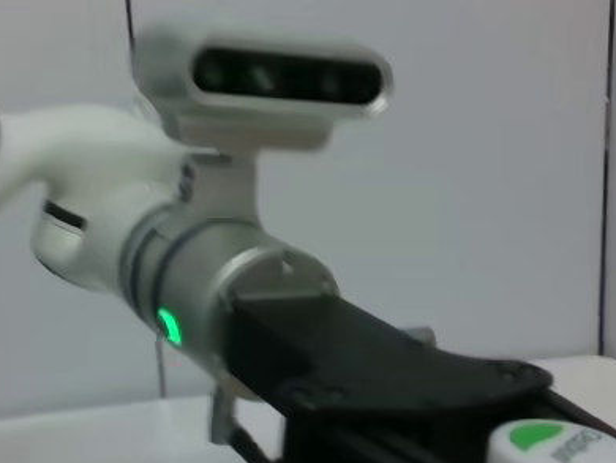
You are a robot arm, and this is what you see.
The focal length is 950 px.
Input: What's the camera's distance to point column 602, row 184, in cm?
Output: 85.7 centimetres
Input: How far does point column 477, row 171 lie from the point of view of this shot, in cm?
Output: 82.9 centimetres
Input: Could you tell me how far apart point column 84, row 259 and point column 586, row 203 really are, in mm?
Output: 594 millimetres
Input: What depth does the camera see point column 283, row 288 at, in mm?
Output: 286 millimetres
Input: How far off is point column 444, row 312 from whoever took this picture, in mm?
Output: 857 millimetres
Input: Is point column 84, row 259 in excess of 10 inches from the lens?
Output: yep
